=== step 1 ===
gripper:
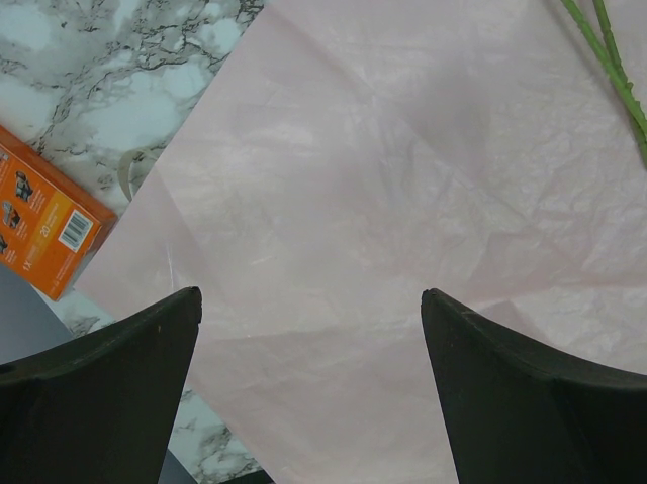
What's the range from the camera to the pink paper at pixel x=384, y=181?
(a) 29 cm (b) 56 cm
a
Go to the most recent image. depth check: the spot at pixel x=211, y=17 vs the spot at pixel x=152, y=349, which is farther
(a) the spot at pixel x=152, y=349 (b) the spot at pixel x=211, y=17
b
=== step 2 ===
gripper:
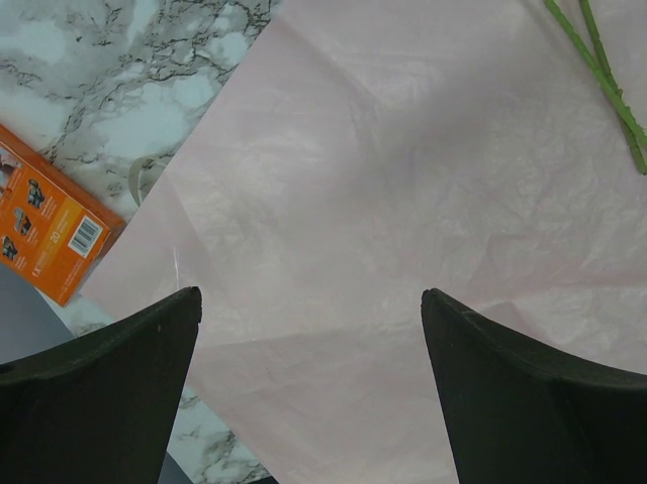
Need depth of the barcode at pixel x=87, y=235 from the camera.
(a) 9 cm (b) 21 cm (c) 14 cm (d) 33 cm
d
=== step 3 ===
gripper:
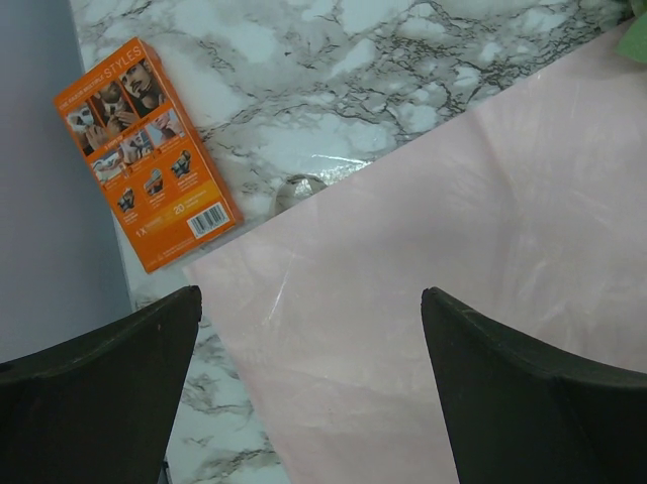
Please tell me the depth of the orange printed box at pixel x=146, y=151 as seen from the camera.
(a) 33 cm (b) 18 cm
a
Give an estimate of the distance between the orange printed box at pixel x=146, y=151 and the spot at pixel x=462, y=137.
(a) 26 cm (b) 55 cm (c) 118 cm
a
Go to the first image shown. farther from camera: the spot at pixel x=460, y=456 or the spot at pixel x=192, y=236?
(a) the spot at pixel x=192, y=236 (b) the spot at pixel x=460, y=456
a
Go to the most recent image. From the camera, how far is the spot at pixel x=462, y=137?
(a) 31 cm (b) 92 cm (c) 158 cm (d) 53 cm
a
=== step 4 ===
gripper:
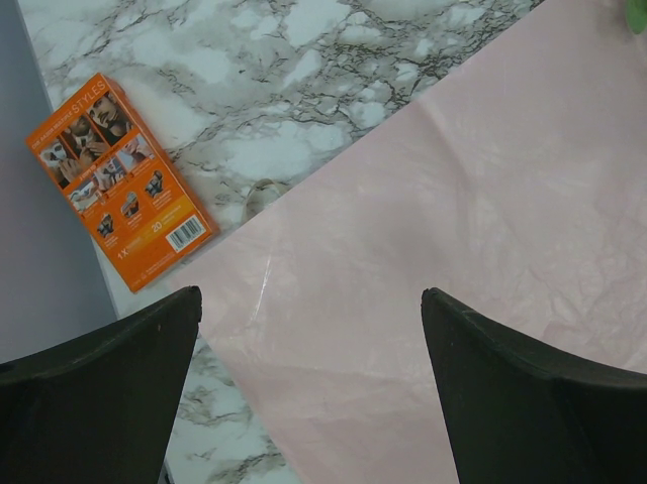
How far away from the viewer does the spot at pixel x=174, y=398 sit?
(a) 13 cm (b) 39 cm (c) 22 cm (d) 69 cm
a
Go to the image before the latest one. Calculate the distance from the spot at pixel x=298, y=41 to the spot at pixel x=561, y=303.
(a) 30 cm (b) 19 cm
a
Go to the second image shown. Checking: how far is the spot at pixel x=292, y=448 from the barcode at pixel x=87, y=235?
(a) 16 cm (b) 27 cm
b
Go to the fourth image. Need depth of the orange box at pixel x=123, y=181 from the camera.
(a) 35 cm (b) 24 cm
a
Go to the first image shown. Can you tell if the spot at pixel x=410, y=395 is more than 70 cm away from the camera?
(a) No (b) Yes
a
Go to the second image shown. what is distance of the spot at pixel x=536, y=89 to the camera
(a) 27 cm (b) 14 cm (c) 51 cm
a
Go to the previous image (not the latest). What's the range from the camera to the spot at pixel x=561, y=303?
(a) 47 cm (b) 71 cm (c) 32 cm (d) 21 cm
c
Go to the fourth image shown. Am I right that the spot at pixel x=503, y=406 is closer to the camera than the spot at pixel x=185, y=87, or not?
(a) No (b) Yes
b
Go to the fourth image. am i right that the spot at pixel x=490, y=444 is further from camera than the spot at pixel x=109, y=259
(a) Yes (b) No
b
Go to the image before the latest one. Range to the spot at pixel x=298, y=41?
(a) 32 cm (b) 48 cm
a
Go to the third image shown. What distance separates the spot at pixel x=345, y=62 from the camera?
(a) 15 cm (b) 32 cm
b
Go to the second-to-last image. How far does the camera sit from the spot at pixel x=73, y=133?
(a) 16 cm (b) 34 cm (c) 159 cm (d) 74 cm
b
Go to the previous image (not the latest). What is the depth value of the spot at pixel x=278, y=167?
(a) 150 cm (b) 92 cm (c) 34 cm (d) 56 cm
c
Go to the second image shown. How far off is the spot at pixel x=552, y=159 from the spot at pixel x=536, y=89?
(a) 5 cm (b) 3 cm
a
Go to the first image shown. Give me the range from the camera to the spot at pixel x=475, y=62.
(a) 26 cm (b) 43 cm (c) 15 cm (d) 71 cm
a
